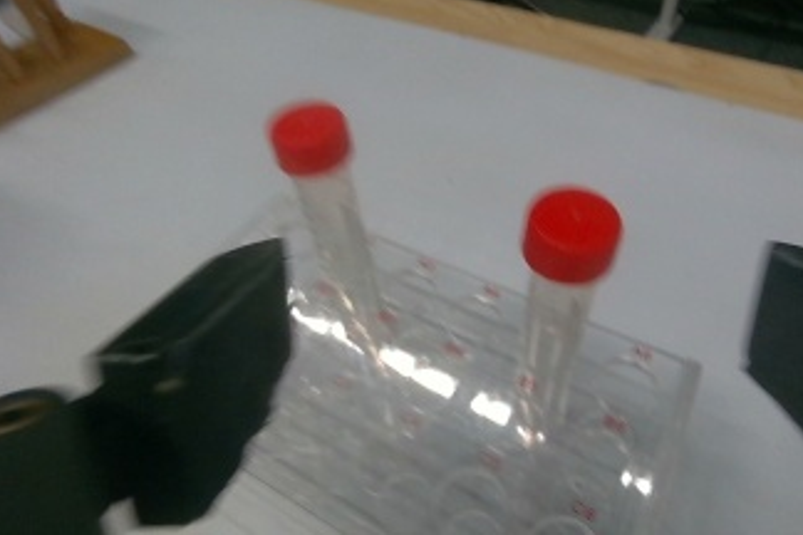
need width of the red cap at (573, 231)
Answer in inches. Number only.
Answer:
0.8
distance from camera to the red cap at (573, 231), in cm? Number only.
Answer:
11.2
